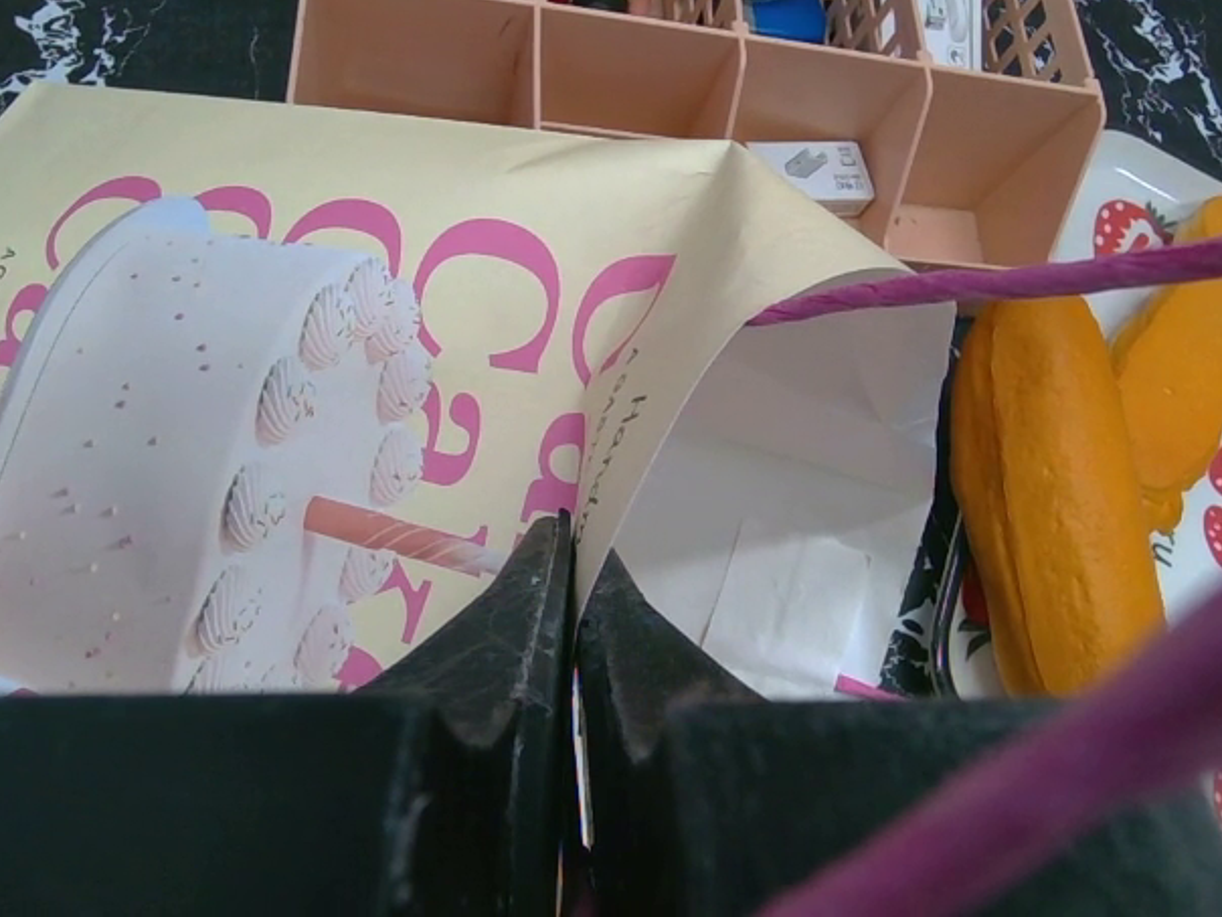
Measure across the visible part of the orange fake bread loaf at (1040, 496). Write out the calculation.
Actual size ~ 6.4 cm
Opposite edges: (964, 513), (1136, 476)
Size in pixels = sqrt((1136 - 964)**2 + (513 - 476)**2) = 176 px
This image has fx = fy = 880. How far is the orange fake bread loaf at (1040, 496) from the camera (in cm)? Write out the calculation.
Depth = focal length * actual size / size in pixels = 880 * 6.4 / 176 = 32.0 cm
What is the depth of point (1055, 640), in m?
0.319
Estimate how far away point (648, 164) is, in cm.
20.4
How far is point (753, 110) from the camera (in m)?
0.367
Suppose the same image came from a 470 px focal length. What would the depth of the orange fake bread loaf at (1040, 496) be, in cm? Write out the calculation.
Depth = focal length * actual size / size in pixels = 470 * 6.4 / 176 = 17.1 cm
